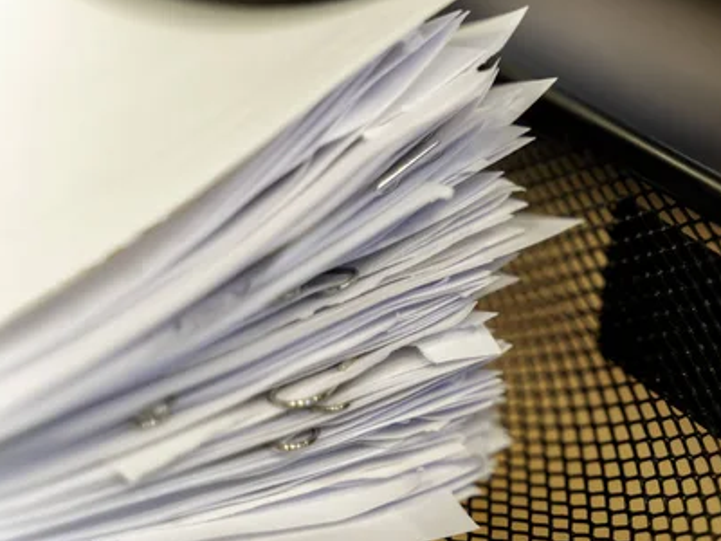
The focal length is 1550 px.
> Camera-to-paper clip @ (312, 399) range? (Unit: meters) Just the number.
0.274
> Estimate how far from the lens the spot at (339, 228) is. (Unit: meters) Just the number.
0.267
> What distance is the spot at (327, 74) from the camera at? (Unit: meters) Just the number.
0.259
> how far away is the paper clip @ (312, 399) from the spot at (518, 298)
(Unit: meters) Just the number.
0.067
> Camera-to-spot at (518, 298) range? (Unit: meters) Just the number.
0.327
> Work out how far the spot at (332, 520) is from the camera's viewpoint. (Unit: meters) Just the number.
0.286
